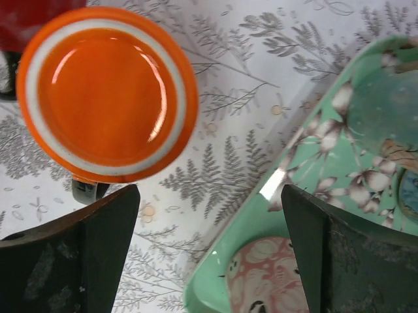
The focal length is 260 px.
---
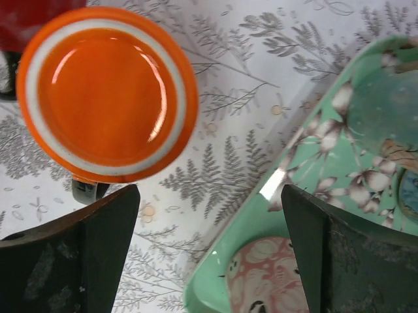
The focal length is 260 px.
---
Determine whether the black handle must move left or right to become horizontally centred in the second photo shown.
Right
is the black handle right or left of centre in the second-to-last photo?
Left
